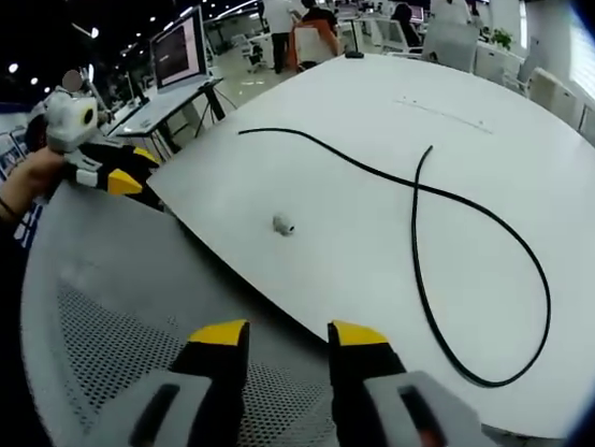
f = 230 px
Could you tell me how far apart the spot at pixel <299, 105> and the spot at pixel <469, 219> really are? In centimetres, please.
Straight-line distance, the spot at pixel <299, 105> to the spot at pixel <469, 219>: 51.7 cm.
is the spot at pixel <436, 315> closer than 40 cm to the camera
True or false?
True.
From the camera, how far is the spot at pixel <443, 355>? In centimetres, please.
The camera is separated from the spot at pixel <443, 355> by 17.5 cm.
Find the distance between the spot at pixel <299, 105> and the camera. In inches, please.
The z-distance from the camera to the spot at pixel <299, 105> is 22.8 in.
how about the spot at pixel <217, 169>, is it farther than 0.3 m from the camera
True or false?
True.
